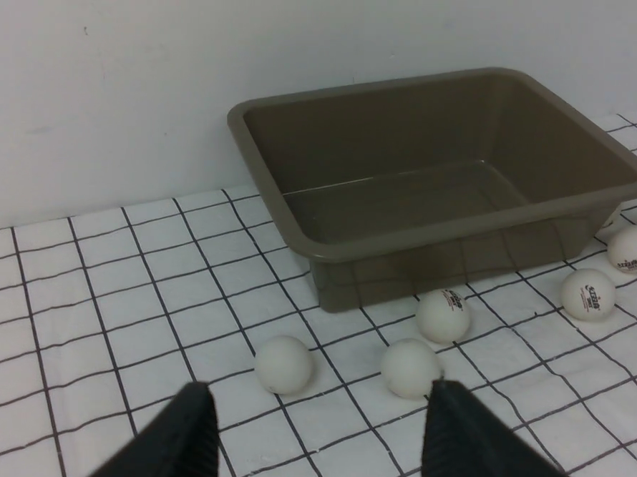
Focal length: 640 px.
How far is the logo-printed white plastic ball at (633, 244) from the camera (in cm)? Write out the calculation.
Real size ≈ 4.0 cm
Opposite edges: (633, 225), (633, 272)
Size in the image = 272 − 225 = 47 px
Distance from the camera = focal length × real size / size in the image = 640 × 4.0 / 47 = 54.5 cm
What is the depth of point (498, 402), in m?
0.45
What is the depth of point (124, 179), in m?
0.60
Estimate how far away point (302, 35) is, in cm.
57.1
